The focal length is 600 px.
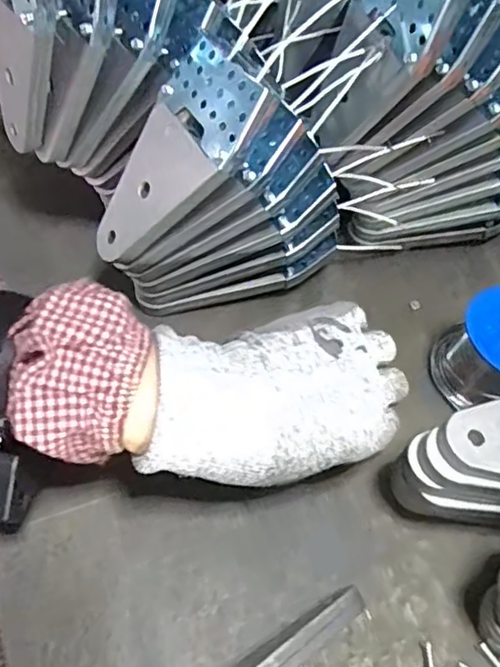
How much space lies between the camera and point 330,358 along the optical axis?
0.302 meters

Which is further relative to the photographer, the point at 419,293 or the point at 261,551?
the point at 419,293

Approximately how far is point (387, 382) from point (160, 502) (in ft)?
0.469

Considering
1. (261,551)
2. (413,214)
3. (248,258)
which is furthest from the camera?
(413,214)

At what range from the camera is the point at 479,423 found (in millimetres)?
307

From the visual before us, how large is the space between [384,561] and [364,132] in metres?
0.241

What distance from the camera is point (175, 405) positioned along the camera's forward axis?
0.261 m

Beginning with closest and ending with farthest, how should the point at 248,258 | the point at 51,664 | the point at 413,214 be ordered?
1. the point at 51,664
2. the point at 248,258
3. the point at 413,214

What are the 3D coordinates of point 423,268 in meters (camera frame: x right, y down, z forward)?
(0.128, -0.050, 0.449)

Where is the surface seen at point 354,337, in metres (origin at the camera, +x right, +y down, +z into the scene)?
(0.054, 0.001, 0.315)

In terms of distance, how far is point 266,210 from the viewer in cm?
34.0

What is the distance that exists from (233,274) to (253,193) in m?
0.077

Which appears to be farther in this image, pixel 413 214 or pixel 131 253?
pixel 413 214

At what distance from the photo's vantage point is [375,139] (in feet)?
1.158

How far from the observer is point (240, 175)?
12.31 inches

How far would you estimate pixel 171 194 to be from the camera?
0.316 meters

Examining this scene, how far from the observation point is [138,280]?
369 millimetres

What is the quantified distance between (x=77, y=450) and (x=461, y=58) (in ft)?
0.883

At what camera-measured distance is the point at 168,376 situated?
265 mm

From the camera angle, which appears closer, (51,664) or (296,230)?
(51,664)

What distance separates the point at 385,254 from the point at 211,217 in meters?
0.171

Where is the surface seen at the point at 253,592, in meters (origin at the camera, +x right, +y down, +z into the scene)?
(0.001, 0.134, 0.330)

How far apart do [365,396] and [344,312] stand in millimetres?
46
